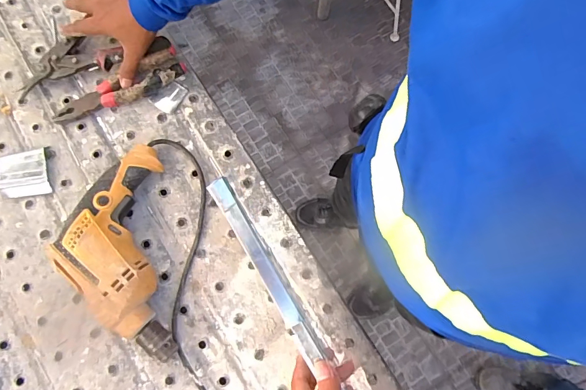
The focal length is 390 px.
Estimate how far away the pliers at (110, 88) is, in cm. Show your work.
Opposite edges: (55, 122), (168, 39)
Real size across the view ≈ 20.1 cm
Size in pixels = √((168 - 55)² + (122 - 39)²) = 140 px
Depth = focal length · real size / size in pixels = 390 · 20.1 / 140 = 56.0 cm
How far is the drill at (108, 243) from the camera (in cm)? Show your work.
Opposite edges: (143, 144), (158, 360)
Real size across the view ≈ 26.9 cm
Size in pixels = √((158 - 143)² + (360 - 144)²) = 217 px
Depth = focal length · real size / size in pixels = 390 · 26.9 / 217 = 48.3 cm
